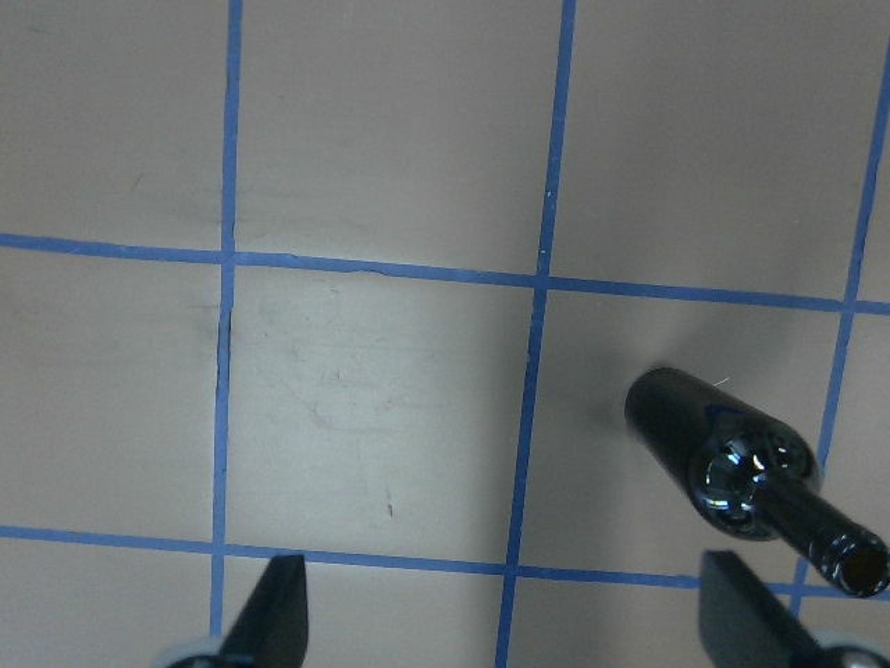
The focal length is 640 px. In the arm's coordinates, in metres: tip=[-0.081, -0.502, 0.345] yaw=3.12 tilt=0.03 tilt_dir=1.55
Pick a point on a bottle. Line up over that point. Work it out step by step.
Bottle: at (746, 469)
Going straight down, the gripper lands at: (464, 349)
Error right in the image ≈ 0.147 m
Error up in the image ≈ -0.041 m
Image right, in the arm's axes = (cos(yaw), sin(yaw)) = (cos(3.12), sin(3.12)) = (-1.000, 0.022)
Image up, in the arm's axes = (-sin(yaw), cos(yaw)) = (-0.022, -1.000)
Move = error right · image right + error up · image up = 0.147 · (-1.000, 0.022) + (-0.041) · (-0.022, -1.000) = (-0.146, 0.044) m
Target = tip + move = (-0.081, -0.502) + (-0.146, 0.044) = (-0.227, -0.458) m
Distance to move = √((-0.146)² + 0.044²) = 0.152 m
Lined up to begin with (within 0.02 m)? 0.152 ≥ 0.02, so no
